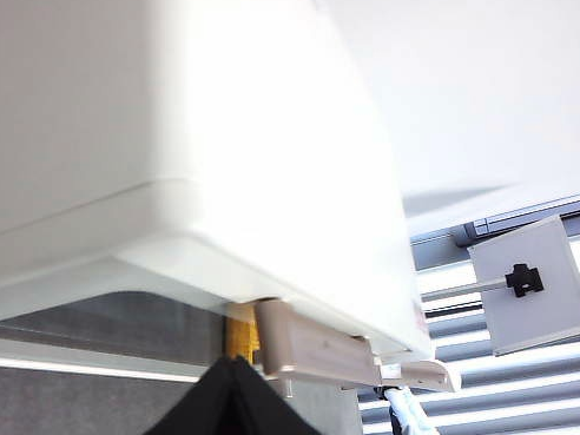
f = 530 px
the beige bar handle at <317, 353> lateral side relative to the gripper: right
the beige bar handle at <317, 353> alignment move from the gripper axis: 3cm to the right, then 4cm down
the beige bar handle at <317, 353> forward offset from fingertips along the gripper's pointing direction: 9cm
